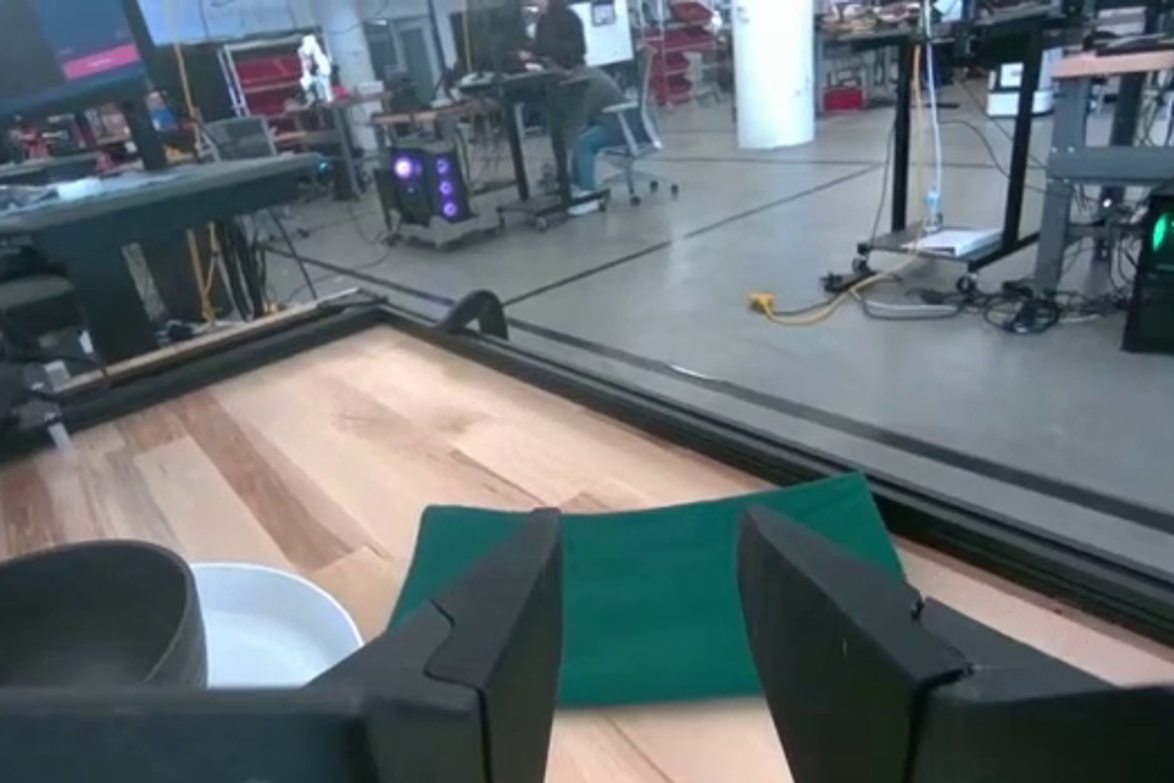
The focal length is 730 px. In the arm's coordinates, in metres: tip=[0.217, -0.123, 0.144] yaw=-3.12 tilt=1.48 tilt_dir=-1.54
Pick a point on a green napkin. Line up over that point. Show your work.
Green napkin: at (645, 588)
Where the gripper would land: below the image
Offset right in the image ≈ 0.005 m
Offset up in the image ≈ 0.171 m
Image right, in the arm's axes = (cos(yaw), sin(yaw)) = (cos(-3.12), sin(-3.12)) = (-1.000, -0.022)
Image up, in the arm's axes = (-sin(yaw), cos(yaw)) = (0.022, -1.000)
Move = offset right × image right + offset up × image up = 0.005 × (-1.000, -0.022) + 0.171 × (0.022, -1.000) = (-0.001, -0.171) m
Goal = tip + move = (0.217, -0.123) + (-0.001, -0.171) = (0.216, -0.294) m
Distance to move = √((-0.001)² + (-0.171)²) = 0.171 m
Lined up before the move (within 0.02 m)? 0.171 ≥ 0.02, so no
